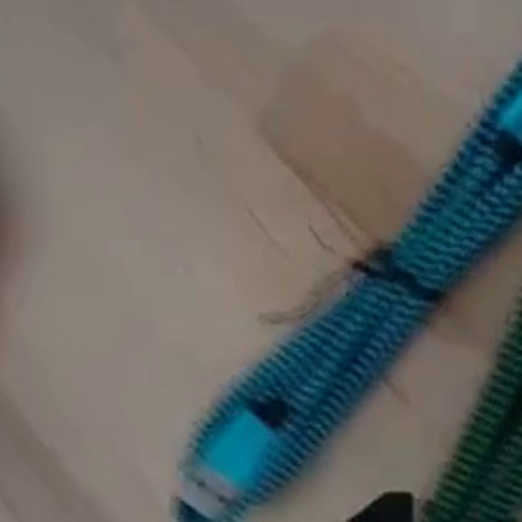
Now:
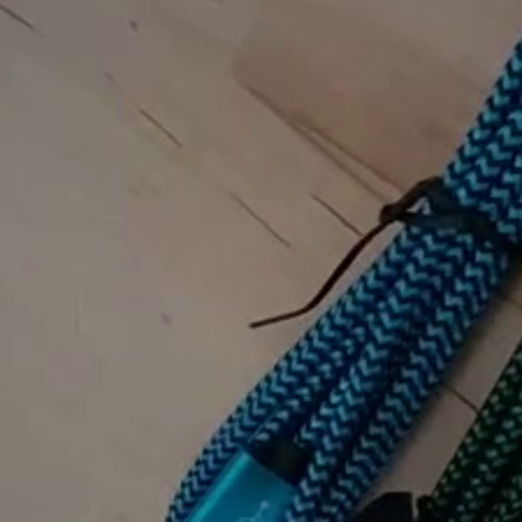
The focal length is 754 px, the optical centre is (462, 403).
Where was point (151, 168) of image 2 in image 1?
[196, 182]
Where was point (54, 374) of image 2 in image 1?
[114, 314]
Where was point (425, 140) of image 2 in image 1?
[380, 199]
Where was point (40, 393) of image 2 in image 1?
[102, 325]
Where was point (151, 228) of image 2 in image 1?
[192, 224]
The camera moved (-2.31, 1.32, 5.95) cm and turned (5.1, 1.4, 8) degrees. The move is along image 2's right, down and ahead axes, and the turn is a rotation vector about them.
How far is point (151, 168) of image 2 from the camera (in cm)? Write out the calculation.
Match in image 1: (196, 182)
Lens distortion: small
Corrected for the turn = (196, 182) rotated by (-5.1, -1.4, -8) degrees = (157, 291)
Disparity in y = 291 - 168 = 123 px
Pixels from centre = 291 - 403 = -112 px
Depth = (focal length * move down - pixels from centre * move ahead) / disparity = (754 * 1.32 - (-112) * 5.95) / 123 = (995.28 - (-666.4)) / 123 = 1661.68 / 123 = 13.5 cm
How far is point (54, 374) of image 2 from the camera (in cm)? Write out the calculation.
Match in image 1: (114, 314)
Lens distortion: small
Corrected for the turn = (114, 314) rotated by (-5.1, -1.4, -8) degrees = (88, 432)
Disparity in y = 432 - 374 = 58 px
Pixels from centre = 432 - 403 = 29 px
Depth = (focal length * move down - pixels from centre * move ahead) / disparity = (754 * 1.32 - 29 * 5.95) / 58 = (995.28 - 172.55) / 58 = 822.73 / 58 = 14.2 cm
